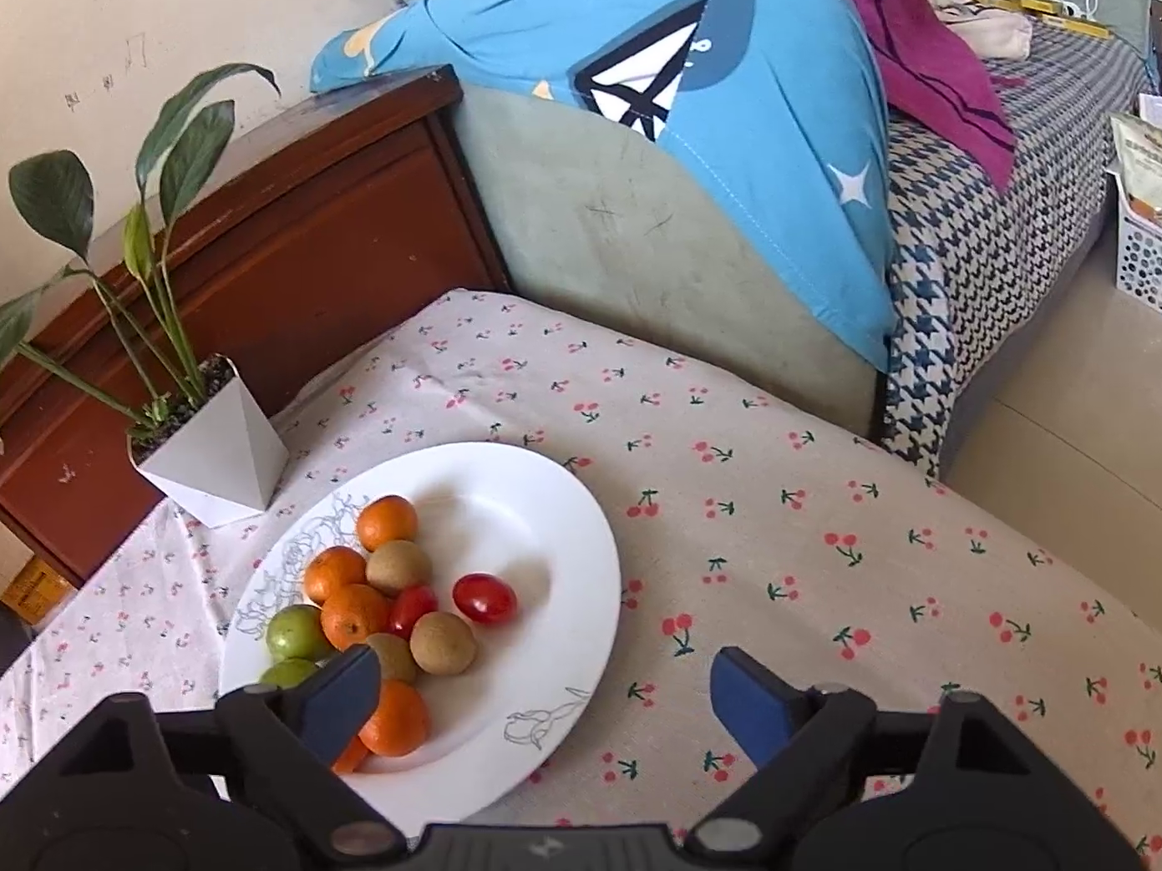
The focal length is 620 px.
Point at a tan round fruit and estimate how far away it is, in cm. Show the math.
Pixel: (443, 646)
Edge pixels: (409, 643), (475, 643)
Size in pixels = 475 - 409 = 66 px
True size ≈ 2.6 cm
Depth = focal length · true size / size in pixels = 620 · 2.6 / 66 = 24.4 cm
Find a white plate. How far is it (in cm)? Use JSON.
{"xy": [499, 510], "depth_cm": 29.3}
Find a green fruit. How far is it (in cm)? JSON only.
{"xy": [295, 635], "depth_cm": 25.5}
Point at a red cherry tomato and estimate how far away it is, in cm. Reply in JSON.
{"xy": [485, 597], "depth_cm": 24.5}
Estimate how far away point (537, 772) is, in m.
0.214
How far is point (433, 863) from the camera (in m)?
0.052
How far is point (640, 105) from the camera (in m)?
0.260
